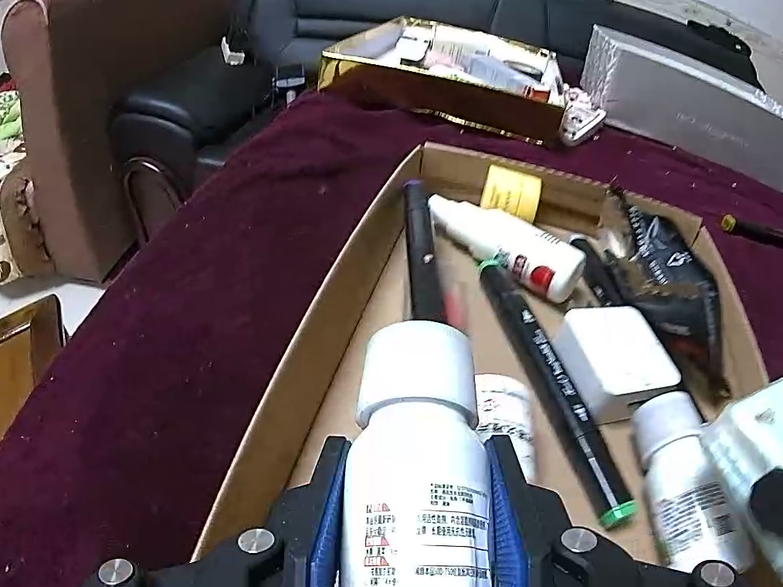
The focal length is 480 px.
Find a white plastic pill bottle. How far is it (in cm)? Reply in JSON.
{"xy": [417, 497], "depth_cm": 8.7}
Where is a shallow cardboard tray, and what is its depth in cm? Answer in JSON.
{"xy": [327, 304], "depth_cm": 18.9}
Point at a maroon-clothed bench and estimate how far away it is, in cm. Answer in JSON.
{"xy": [118, 335], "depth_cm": 19.2}
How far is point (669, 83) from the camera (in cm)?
41.8
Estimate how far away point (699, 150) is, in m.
0.462
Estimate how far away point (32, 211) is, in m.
1.008
